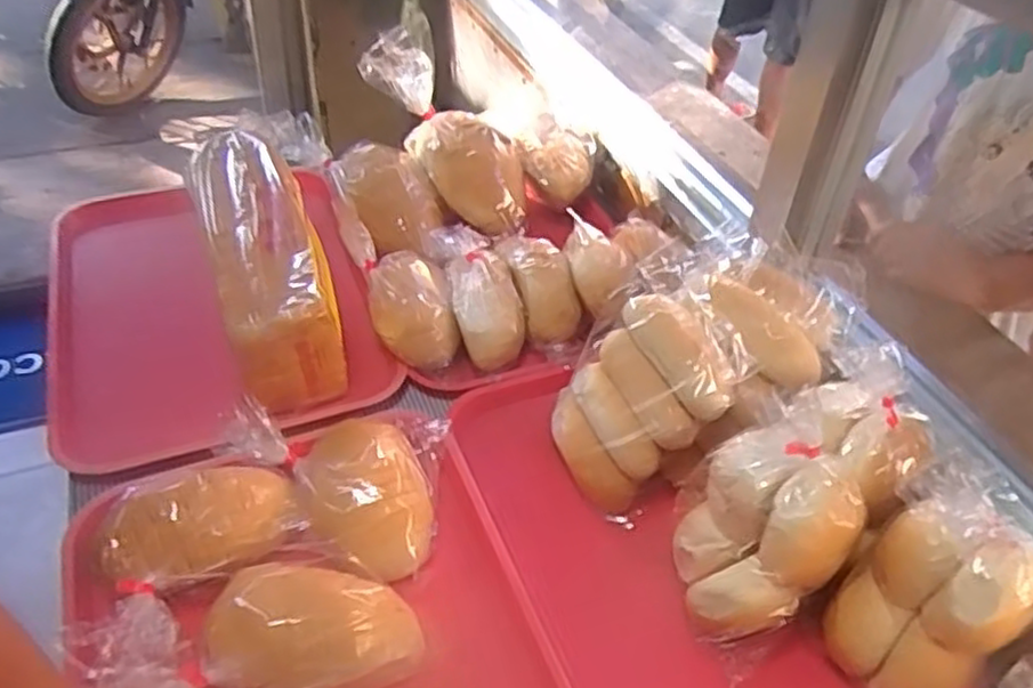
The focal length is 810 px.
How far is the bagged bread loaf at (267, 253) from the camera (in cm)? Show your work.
Edge pixels: (233, 126), (306, 410)
True size ≈ 29.0 cm
Apparent size = √((306 - 233)² + (410 - 126)²) = 293 px
Depth = focal length · true size / apparent size = 810 · 29.0 / 293 = 80.2 cm
